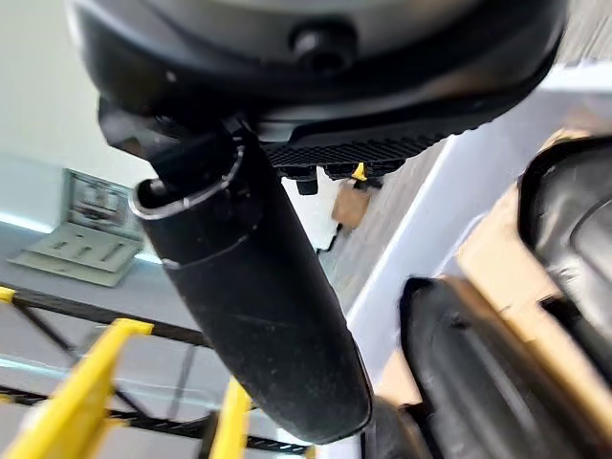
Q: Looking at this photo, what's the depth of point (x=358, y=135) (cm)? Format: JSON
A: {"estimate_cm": 6.4}
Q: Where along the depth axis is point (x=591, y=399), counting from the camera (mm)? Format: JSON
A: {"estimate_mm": 206}
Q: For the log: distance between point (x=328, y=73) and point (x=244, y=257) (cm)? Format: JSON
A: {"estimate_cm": 3.9}
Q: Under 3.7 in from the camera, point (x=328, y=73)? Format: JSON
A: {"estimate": true}
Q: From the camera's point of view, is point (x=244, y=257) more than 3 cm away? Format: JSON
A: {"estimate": true}
